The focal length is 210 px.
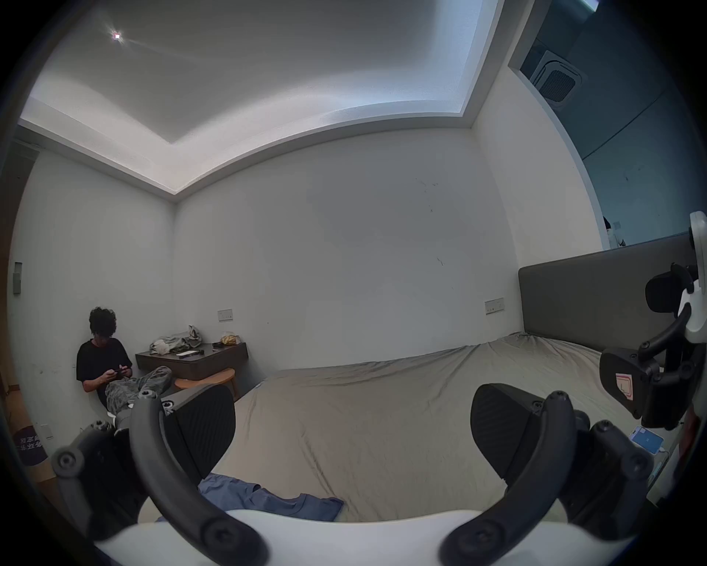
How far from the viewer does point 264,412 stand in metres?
0.83

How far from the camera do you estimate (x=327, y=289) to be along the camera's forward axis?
4.924 ft

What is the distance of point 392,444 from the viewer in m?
0.55

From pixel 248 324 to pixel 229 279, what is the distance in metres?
0.43

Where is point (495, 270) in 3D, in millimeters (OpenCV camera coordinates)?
(1073, -103, 1356)

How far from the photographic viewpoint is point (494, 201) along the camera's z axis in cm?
137.4

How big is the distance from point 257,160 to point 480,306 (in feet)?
7.41

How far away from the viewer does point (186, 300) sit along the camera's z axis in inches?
65.81

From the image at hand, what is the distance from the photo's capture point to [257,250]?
1585mm

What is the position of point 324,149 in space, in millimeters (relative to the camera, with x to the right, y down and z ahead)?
(-249, -1162, 1558)

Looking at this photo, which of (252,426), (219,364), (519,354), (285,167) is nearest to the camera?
(252,426)

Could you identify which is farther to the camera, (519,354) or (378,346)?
(378,346)

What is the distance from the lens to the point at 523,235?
3.950 feet

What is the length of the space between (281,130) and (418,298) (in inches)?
73.69

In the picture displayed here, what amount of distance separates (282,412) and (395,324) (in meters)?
0.93

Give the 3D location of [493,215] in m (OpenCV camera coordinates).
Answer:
(1.112, -0.550, 1.373)

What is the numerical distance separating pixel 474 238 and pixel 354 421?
1439 mm

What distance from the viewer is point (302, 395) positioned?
1.03 m

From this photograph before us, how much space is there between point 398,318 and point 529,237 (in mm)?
1152

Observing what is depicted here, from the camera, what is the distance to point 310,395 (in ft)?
3.35

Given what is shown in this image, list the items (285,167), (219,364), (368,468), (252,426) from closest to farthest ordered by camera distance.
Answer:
(368,468) < (252,426) < (219,364) < (285,167)

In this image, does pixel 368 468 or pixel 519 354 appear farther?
pixel 519 354
